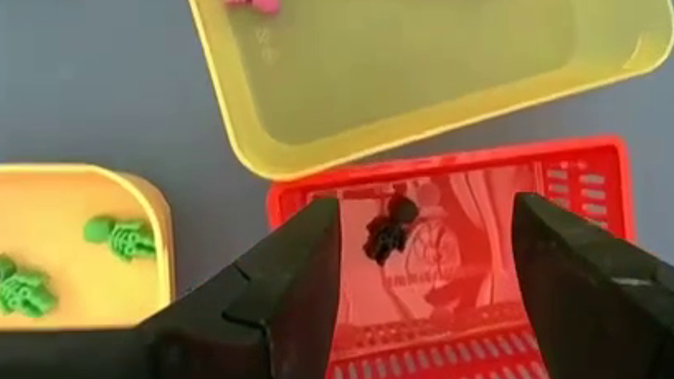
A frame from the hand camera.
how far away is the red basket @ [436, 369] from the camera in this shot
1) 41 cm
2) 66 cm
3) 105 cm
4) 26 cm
4) 26 cm
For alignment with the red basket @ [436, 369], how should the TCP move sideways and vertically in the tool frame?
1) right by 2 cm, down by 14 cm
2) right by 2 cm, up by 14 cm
1) right by 2 cm, down by 14 cm
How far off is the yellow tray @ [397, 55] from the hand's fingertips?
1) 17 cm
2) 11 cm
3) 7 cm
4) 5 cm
1) 17 cm
